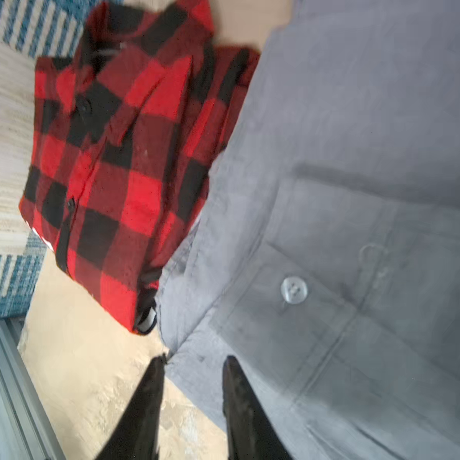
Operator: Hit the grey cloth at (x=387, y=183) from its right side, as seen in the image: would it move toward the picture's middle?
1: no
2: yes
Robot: 2
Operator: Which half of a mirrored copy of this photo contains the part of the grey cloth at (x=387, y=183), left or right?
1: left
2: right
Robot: 1
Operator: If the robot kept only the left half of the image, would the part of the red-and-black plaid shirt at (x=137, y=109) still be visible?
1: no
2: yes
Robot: 2
